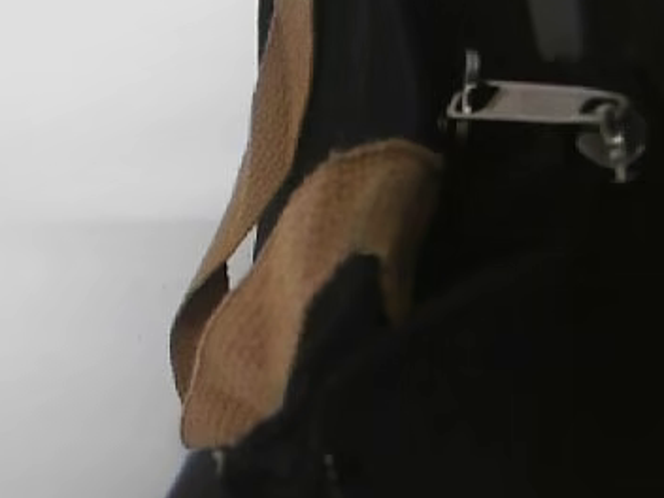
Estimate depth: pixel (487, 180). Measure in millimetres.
153 millimetres
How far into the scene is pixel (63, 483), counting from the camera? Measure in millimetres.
305 millimetres
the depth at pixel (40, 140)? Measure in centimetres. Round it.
43 centimetres
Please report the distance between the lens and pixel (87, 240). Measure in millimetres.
382 millimetres
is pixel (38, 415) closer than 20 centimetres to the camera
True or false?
false
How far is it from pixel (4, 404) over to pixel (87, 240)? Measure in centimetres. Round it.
8 centimetres
